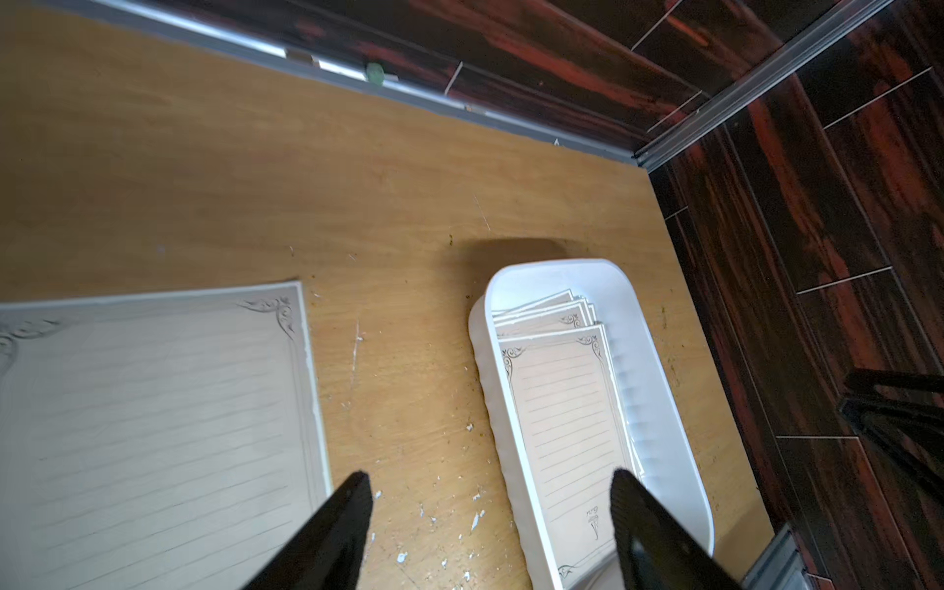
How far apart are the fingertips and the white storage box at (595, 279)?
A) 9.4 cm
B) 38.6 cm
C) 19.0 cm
B) 38.6 cm

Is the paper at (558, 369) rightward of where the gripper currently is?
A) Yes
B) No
A) Yes

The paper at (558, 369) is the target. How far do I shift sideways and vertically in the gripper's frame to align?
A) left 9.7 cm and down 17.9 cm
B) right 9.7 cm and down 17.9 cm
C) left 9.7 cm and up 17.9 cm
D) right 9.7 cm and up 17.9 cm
B) right 9.7 cm and down 17.9 cm

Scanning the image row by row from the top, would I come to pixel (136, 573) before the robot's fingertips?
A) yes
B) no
B) no

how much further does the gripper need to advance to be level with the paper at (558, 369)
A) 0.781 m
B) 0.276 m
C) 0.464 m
B) 0.276 m

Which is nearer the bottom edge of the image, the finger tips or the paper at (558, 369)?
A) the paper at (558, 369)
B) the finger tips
B) the finger tips

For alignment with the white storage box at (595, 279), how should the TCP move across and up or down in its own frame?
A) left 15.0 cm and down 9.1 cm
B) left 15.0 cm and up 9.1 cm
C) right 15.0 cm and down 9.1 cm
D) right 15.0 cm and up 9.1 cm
C) right 15.0 cm and down 9.1 cm

